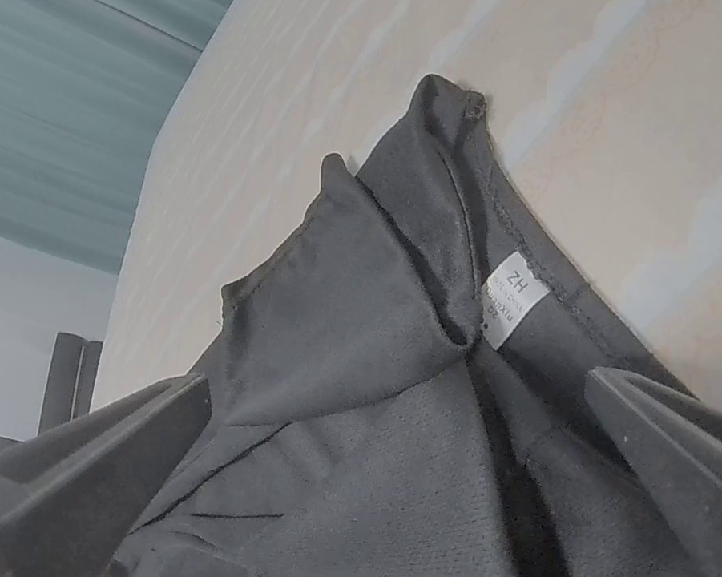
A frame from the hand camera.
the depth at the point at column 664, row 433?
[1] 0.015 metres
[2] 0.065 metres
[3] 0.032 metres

2

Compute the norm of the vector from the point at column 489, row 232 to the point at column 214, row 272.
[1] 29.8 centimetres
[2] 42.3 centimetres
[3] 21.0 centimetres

1

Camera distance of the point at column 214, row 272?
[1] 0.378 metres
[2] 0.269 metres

1

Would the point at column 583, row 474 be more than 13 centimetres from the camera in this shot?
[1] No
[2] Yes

1

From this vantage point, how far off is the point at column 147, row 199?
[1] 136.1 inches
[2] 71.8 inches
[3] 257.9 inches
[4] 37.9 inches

4

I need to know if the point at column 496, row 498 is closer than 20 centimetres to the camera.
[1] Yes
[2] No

1

